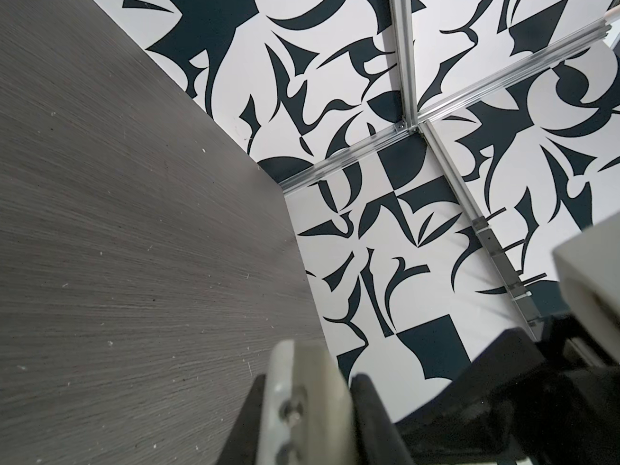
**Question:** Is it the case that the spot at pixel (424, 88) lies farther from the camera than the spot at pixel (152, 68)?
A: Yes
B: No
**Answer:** A: Yes

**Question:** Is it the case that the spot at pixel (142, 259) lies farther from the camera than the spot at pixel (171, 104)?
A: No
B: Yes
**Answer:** A: No

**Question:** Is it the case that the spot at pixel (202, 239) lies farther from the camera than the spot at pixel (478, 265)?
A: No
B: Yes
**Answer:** A: No

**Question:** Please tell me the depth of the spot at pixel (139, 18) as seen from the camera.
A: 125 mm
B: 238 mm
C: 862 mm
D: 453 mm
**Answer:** D: 453 mm

